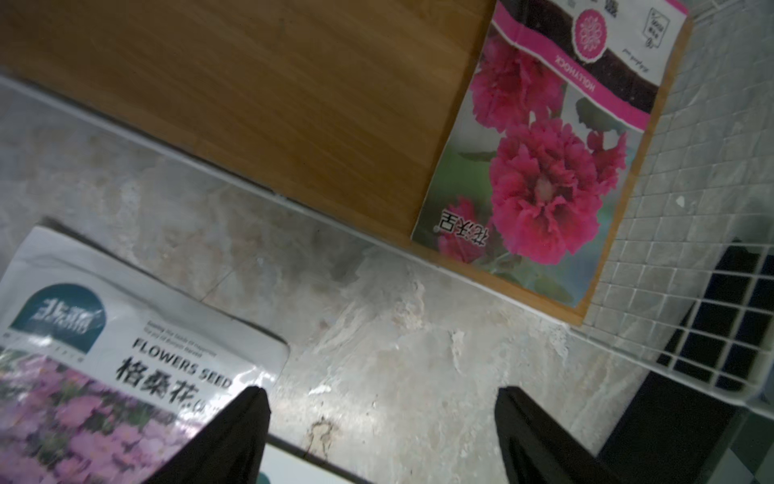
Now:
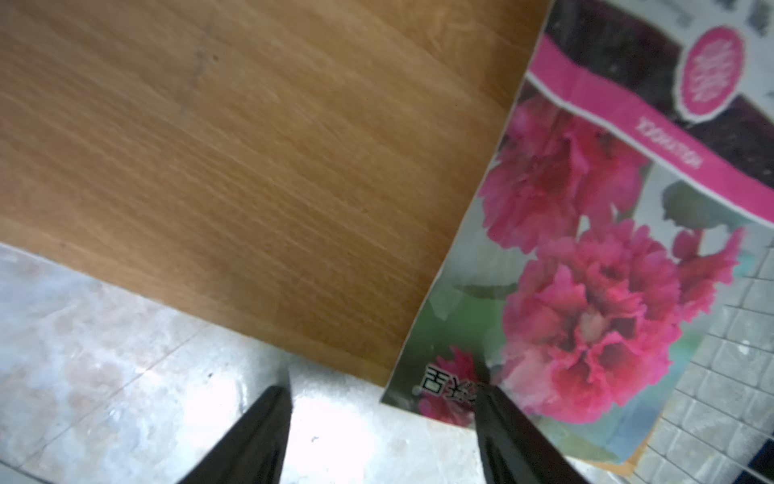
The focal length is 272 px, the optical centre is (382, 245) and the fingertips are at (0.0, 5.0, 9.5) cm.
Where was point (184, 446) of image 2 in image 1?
[304, 284]
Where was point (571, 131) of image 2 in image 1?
[519, 58]
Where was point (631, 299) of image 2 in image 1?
[567, 174]
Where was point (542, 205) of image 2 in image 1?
[506, 101]
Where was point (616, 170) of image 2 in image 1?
[547, 85]
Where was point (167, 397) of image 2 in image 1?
[292, 247]
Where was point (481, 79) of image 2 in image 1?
[456, 37]
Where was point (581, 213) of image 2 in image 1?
[530, 110]
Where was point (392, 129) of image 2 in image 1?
[401, 69]
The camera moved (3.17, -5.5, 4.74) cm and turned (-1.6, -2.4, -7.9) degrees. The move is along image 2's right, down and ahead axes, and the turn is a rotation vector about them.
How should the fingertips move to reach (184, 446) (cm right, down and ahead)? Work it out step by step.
Match in image 1: (304, 284)
Lens distortion: small
Corrected for the turn = (304, 284) rotated by (1.6, 2.4, 7.9) degrees = (312, 266)
Disparity in y = 266 - 446 = -180 px
Pixels from centre = 266 - 245 = 21 px
Depth = (focal length × move down - pixels from centre × move ahead) / disparity = (272 × (-5.5) - 21 × 4.74) / (-180) = (-1496 - 99.54) / (-180) = -1595.54 / (-180) = 8.9 cm
Right of the camera ≈ -6.5 cm
Down from the camera ≈ 6.2 cm
From the fingertips = (right, down, depth) - fingertips = (-6.5, 6.2, 8.9) - (0.0, 5.0, 9.5) = (-6.5, 1.2, -0.6) cm
Between the fingers? no
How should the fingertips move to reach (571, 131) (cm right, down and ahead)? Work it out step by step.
Match in image 1: (519, 58)
Lens distortion: small, but non-square pixels can throw off triangulation
Depth by eye ≈ 7.8 cm
Right of the camera ≈ 5.5 cm
Down from the camera ≈ -3.1 cm
From the fingertips = (right, down, depth) - fingertips = (5.5, -3.1, 7.8) - (0.0, 5.0, 9.5) = (5.5, -8.1, -1.7) cm
Between the fingers? no
